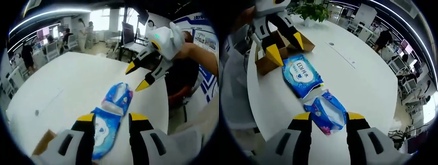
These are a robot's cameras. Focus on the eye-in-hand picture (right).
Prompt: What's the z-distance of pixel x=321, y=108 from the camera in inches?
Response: The camera is separated from pixel x=321, y=108 by 8 inches.

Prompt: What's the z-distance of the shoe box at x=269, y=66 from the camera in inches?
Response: The camera is separated from the shoe box at x=269, y=66 by 9 inches.

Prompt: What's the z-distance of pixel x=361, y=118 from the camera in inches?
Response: The camera is separated from pixel x=361, y=118 by 3 inches.

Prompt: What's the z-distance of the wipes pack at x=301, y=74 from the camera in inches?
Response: The camera is separated from the wipes pack at x=301, y=74 by 10 inches.

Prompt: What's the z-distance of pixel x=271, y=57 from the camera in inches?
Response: The camera is separated from pixel x=271, y=57 by 4 inches.

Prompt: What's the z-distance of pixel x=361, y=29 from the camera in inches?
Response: The camera is separated from pixel x=361, y=29 by 90 inches.

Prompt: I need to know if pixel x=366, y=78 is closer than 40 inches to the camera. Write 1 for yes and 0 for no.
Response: 1

